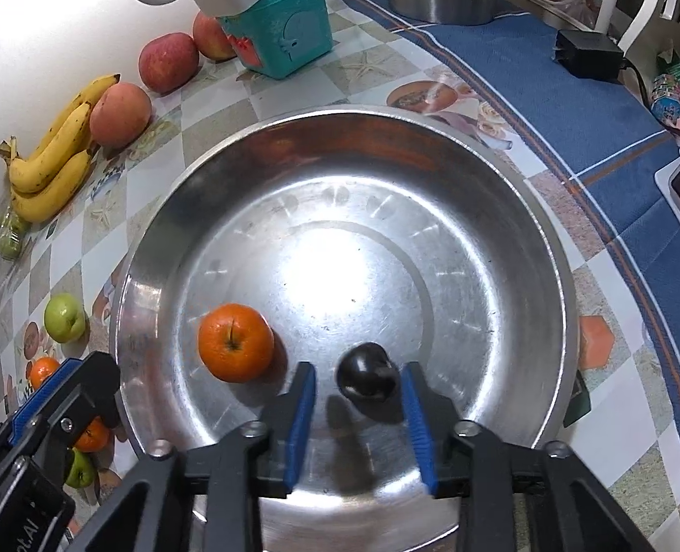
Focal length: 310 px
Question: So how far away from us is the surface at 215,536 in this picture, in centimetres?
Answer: Maybe 4.1 cm.

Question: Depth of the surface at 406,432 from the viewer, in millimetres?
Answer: Close to 133 mm.

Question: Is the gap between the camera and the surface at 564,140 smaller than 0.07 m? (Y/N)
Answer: N

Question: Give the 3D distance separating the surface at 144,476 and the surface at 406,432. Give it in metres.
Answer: They're about 0.115 m apart.

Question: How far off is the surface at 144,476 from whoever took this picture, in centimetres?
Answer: Depth: 5.4 cm.

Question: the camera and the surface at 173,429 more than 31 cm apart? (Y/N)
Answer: N

